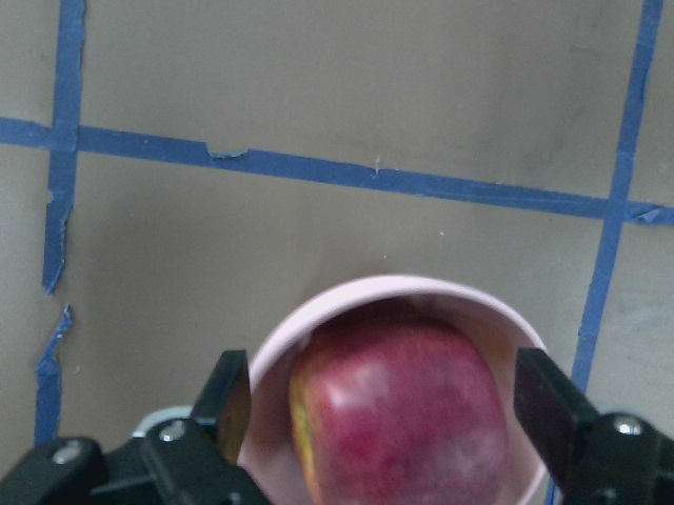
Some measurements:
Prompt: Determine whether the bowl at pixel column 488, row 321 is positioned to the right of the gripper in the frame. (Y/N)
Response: Y.

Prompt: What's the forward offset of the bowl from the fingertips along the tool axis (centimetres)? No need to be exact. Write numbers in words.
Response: Five centimetres.

